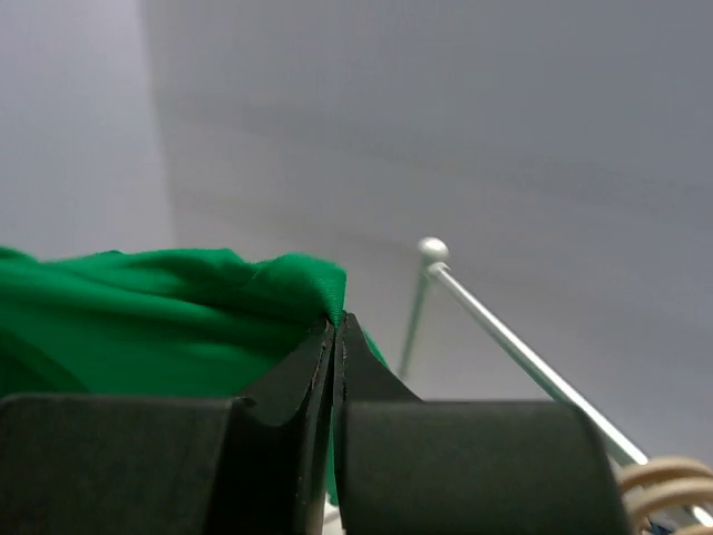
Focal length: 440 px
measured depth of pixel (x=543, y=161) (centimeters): 57.8
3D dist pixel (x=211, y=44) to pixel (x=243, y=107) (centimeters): 11.1
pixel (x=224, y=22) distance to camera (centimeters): 69.4
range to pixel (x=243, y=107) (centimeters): 74.8
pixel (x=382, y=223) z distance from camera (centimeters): 72.9
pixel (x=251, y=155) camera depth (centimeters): 78.5
